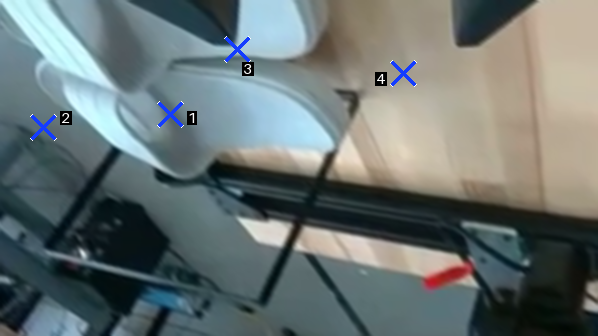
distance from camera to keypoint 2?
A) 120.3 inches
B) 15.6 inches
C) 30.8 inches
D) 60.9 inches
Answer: A) 120.3 inches
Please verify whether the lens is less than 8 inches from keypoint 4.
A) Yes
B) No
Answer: B) No
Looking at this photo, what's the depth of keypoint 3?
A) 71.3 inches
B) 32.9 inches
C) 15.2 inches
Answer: C) 15.2 inches
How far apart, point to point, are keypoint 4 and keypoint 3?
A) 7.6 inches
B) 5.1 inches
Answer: B) 5.1 inches
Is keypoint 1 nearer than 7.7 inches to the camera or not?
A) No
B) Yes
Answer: A) No
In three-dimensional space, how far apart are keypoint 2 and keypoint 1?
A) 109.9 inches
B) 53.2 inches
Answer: A) 109.9 inches
